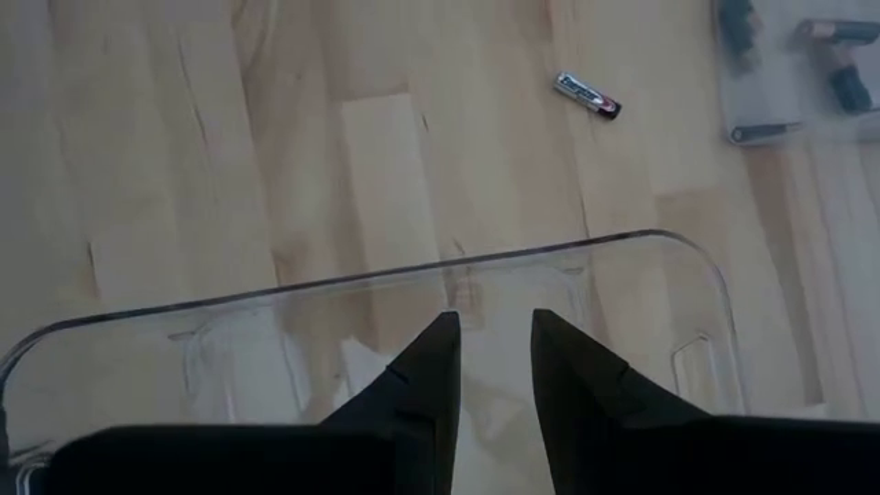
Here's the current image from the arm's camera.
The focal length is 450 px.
Q: Tell me the distance from the camera to the tub at (356, 297). Give it in cm. Roughly is fine. Leave out the unit.
A: 25
Q: What side-to-side motion aligns the claw with the tub at (356, 297) (cm)? Roughly is fine. Leave out the unit. Positive means right.
A: -6
